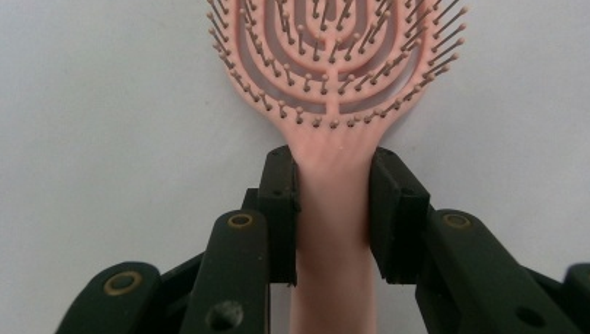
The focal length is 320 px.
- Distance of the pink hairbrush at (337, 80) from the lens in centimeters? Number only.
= 8.7
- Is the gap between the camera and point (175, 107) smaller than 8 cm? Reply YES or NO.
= NO.
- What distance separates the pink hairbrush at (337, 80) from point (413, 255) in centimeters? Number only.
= 4.9
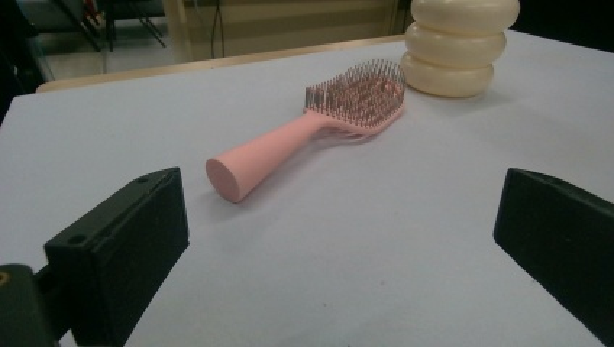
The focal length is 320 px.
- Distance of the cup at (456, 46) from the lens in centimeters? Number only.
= 31.1
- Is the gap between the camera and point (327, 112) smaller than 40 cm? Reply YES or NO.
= YES.
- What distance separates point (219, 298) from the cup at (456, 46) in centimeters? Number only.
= 31.2
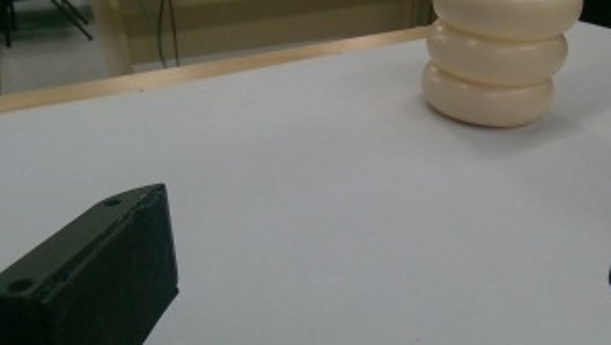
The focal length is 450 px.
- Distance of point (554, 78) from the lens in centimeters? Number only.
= 41.7
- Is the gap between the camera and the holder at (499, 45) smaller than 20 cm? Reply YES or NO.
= NO.
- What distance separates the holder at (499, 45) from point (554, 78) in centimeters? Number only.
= 16.6
